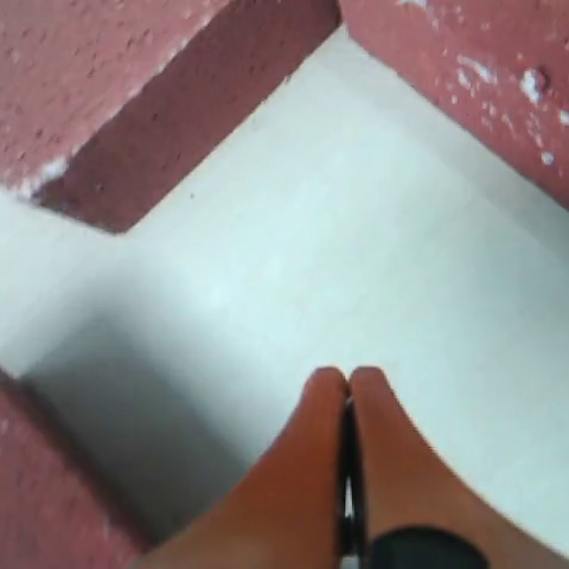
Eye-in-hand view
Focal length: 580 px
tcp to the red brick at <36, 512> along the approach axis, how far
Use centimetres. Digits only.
1.0
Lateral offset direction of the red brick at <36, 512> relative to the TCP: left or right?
left
